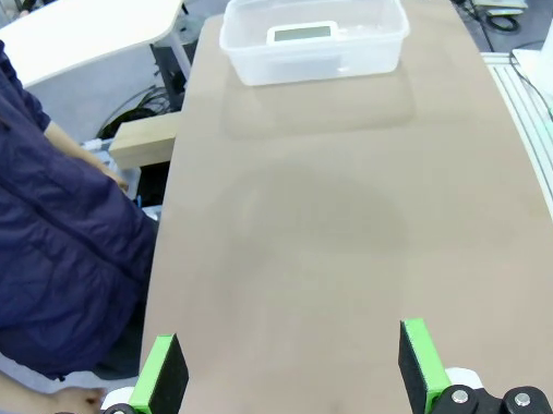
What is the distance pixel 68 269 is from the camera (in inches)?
20.63

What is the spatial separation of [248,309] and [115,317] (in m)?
0.27

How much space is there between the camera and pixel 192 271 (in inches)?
21.41

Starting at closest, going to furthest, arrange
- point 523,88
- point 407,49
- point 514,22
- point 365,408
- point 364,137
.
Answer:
point 365,408 → point 364,137 → point 407,49 → point 523,88 → point 514,22

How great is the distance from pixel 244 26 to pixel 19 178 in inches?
20.05

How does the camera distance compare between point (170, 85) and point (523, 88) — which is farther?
point (170, 85)

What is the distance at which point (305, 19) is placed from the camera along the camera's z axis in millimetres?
763

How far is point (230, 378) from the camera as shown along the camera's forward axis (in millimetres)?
456

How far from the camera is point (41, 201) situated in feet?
1.63

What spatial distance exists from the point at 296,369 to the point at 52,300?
0.36 m

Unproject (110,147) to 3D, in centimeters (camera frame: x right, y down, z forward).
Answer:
(-75.3, -27.5, 168.4)

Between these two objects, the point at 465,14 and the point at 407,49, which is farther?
the point at 465,14

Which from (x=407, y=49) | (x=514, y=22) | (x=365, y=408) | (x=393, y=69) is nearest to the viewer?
(x=365, y=408)

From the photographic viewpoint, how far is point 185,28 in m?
1.77

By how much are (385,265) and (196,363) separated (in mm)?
276

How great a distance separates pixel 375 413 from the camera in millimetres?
405

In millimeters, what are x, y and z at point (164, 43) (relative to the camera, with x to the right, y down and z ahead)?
(-517, -757, 1669)

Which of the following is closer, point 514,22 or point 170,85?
point 170,85

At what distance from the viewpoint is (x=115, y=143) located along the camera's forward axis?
5.563 feet

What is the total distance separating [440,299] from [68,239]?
0.53 m

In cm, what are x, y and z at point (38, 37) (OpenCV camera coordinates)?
(-83.4, -60.3, 112.7)

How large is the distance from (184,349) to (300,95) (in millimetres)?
466

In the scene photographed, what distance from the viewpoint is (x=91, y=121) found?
87.16 inches
